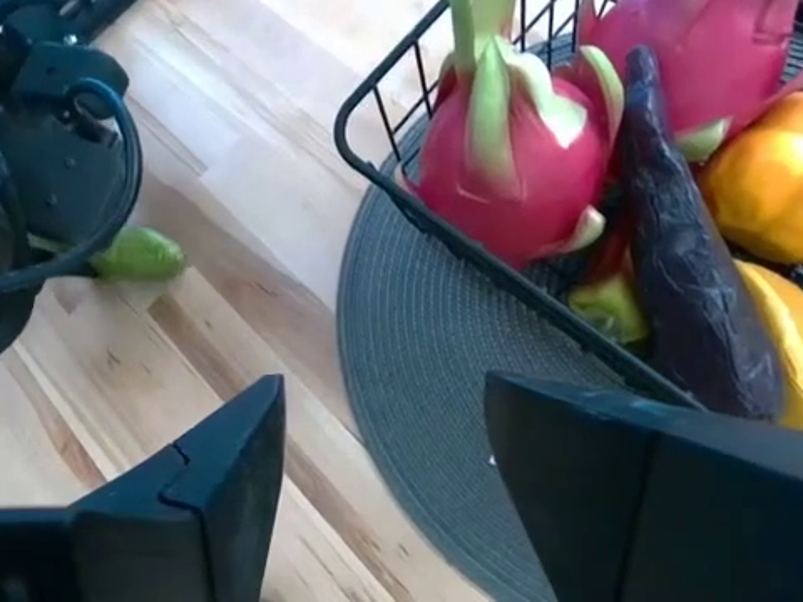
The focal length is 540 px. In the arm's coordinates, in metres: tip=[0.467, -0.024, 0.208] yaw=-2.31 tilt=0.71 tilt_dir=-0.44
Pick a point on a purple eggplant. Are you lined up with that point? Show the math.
Purple eggplant: at (690, 266)
Where the gripper would land if lowered vertically: (451, 448)
Gap right in the image ≈ 0.103 m
Gap up in the image ≈ 0.065 m
Image right, in the arm's axes = (cos(yaw), sin(yaw)) = (cos(-2.31), sin(-2.31)) = (-0.674, -0.739)
Image up, in the arm's axes = (-sin(yaw), cos(yaw)) = (0.739, -0.674)
Move = gap right * image right + gap up * image up = 0.103 * (-0.674, -0.739) + 0.065 * (0.739, -0.674) = (-0.021, -0.120) m
New position = tip + move = (0.467, -0.024) + (-0.021, -0.120) = (0.446, -0.144) m
Length of the move = sqrt((-0.021)^2 + (-0.120)^2) = 0.122 m
Lined up (within 0.02 m)? 0.122 >= 0.02, so no
